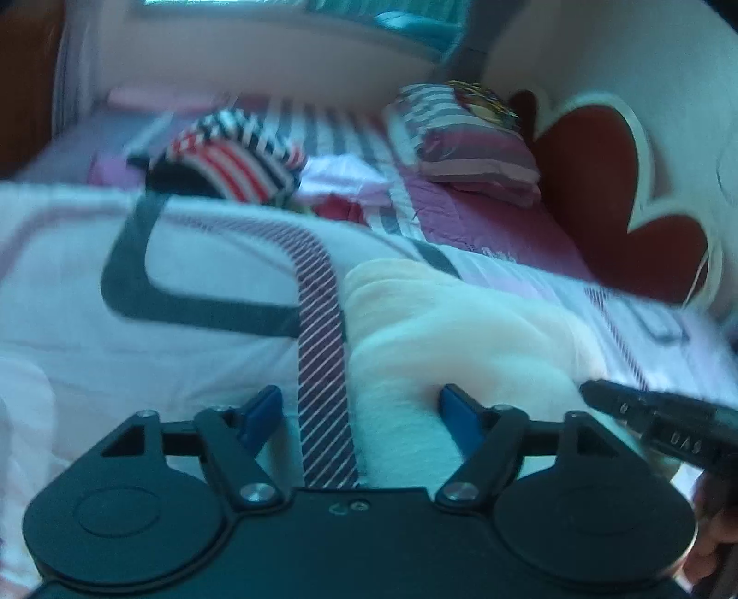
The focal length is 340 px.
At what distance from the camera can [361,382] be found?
0.166 m

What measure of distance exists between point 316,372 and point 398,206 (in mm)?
824

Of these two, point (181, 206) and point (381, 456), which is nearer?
point (381, 456)

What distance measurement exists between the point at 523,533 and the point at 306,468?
11.0cm

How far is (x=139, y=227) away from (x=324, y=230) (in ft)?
0.459

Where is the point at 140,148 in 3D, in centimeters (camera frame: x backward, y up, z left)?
(-78.7, 49.1, 65.3)

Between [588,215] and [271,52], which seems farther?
[271,52]

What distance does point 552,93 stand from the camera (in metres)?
1.258

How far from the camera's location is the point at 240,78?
127.9 cm

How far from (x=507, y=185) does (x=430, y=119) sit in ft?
1.235

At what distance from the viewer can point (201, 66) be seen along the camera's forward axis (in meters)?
1.181

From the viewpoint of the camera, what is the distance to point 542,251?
40.74 inches

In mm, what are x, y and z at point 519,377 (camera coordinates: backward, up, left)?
(-169, -35, -86)

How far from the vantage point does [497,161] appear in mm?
1057

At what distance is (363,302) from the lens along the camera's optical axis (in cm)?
19.1

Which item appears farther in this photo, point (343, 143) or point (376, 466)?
point (343, 143)

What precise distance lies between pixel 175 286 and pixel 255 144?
532 millimetres

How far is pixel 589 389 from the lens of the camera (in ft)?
0.621

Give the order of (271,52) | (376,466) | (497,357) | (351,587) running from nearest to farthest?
(351,587) → (376,466) → (497,357) → (271,52)

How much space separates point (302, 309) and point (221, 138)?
56.7cm

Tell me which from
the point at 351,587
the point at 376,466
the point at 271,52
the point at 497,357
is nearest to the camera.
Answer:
the point at 351,587

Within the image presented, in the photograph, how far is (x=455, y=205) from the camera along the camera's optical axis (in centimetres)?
103.8

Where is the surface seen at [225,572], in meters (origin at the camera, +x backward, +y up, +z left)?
(-0.039, -0.040, 0.021)
